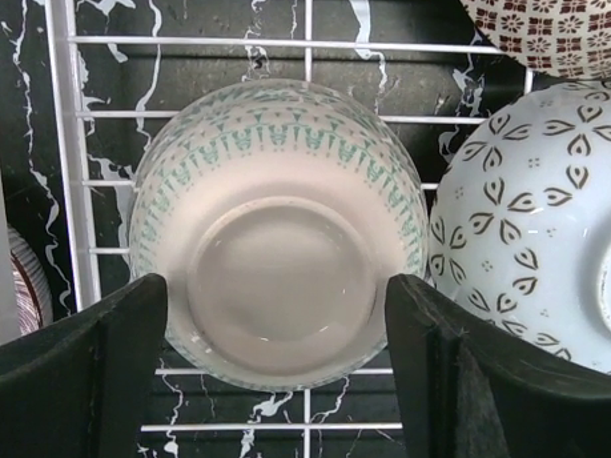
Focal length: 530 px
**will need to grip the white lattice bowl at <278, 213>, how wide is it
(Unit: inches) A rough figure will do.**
4

